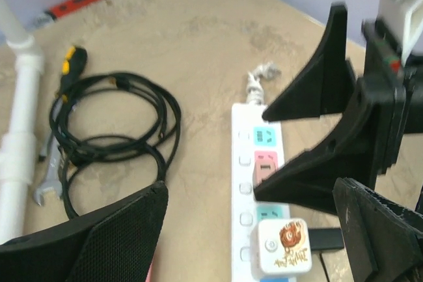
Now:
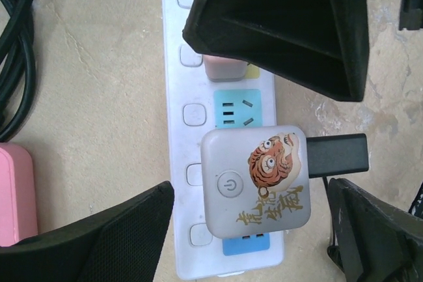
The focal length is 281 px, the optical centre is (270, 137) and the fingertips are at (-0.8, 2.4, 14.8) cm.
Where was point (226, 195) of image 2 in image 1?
[269, 250]
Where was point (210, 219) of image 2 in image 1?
[261, 262]
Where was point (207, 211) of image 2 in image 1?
[259, 259]
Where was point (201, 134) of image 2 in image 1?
[250, 230]
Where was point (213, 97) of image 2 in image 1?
[256, 209]
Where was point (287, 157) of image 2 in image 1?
[298, 233]
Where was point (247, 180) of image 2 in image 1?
[279, 243]
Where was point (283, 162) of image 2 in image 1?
[296, 235]
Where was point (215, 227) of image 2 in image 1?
[263, 267]
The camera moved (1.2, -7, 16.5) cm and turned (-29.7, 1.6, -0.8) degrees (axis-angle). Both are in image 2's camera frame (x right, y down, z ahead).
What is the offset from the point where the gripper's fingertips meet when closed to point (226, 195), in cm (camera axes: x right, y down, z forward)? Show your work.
Same point in image 1: (269, 250)
Lens distortion: small
Corrected for the turn = (269, 250) rotated by (29.7, -1.6, 0.8) degrees = (261, 98)
Parallax in y = 98 - 195 = -97 px
Pixels from centre = 98 - 137 = -39 px
Depth = (focal length * move down - pixels from centre * move ahead) / parallax = (281 * (-7) - (-39) * 16.5) / (-97) = (-1967 - (-643.5)) / (-97) = -1323.5 / (-97) = 13.6 cm
Right of the camera = (x - centre x) * depth / focal length = (226 - 270) * 13.6 / 281 = -2.1 cm
Down from the camera = (y - centre y) * depth / focal length = (195 - 137) * 13.6 / 281 = 2.8 cm
From the fingertips = (right, down, depth) - fingertips = (-2.1, 2.8, 13.6) - (-0.8, 2.4, 14.8) = (-1.3, 0.4, -1.2) cm
Would the fingertips close on that exact spot? yes
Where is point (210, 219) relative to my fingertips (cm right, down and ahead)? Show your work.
Same point in image 1: (261, 262)
Lens distortion: small
Corrected for the turn = (261, 262) rotated by (29.7, -1.6, 0.8) degrees = (253, 109)
Parallax in y = 109 - 219 = -110 px
Pixels from centre = 109 - 137 = -28 px
Depth = (focal length * move down - pixels from centre * move ahead) / parallax = (281 * (-7) - (-28) * 16.5) / (-110) = (-1967 - (-462)) / (-110) = -1505 / (-110) = 13.7 cm
Right of the camera = (x - centre x) * depth / focal length = (210 - 270) * 13.7 / 281 = -2.9 cm
Down from the camera = (y - centre y) * depth / focal length = (219 - 137) * 13.7 / 281 = 4.0 cm
From the fingertips = (right, down, depth) - fingertips = (-2.9, 4.0, 13.7) - (-0.8, 2.4, 14.8) = (-2.1, 1.6, -1.1) cm
Would the fingertips close on that exact spot? maybe
